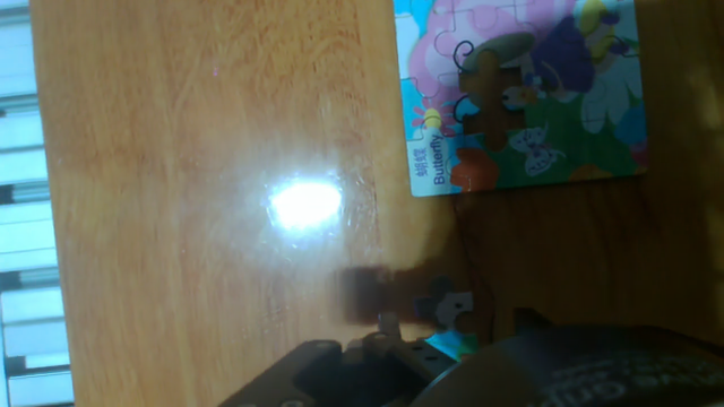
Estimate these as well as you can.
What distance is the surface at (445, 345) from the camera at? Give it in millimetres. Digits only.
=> 267
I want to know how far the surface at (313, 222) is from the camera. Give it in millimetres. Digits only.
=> 265
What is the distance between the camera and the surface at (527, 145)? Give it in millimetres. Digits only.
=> 260
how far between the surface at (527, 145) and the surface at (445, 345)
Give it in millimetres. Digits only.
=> 111
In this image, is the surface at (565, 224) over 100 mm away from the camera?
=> Yes
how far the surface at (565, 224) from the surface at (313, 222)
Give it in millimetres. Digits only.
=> 130
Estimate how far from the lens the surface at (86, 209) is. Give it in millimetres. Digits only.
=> 264
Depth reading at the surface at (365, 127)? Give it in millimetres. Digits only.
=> 263
